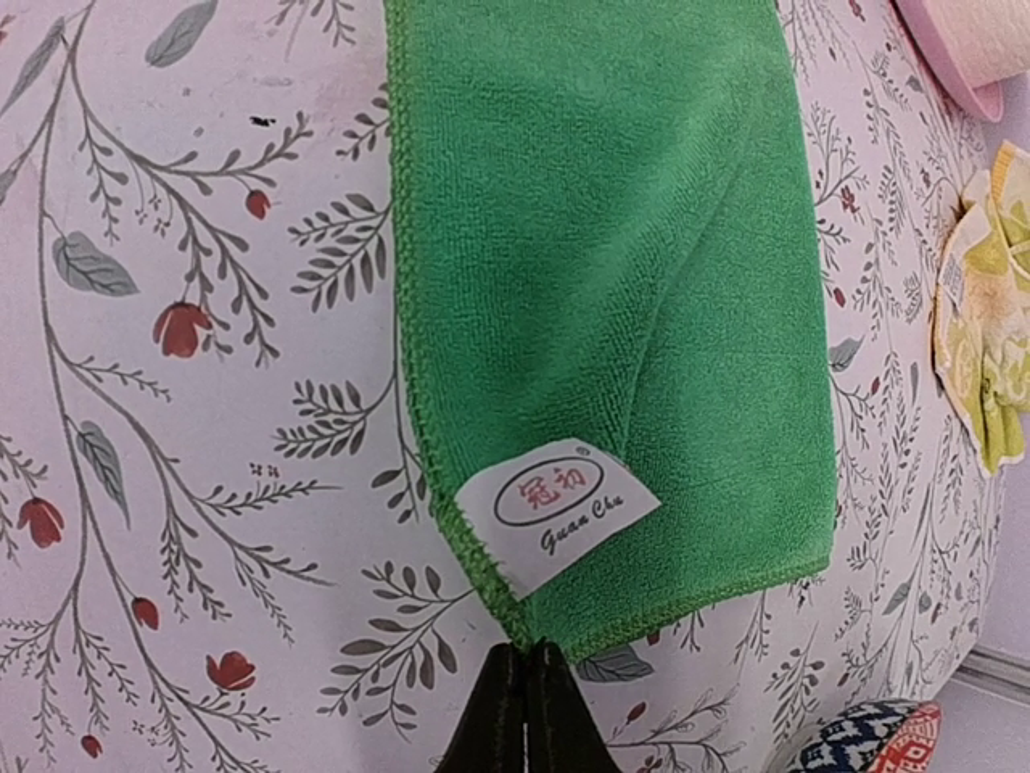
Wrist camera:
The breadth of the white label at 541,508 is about 3 cm.
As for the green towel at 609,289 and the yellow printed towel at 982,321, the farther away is the yellow printed towel.
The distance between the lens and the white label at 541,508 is 12 cm.
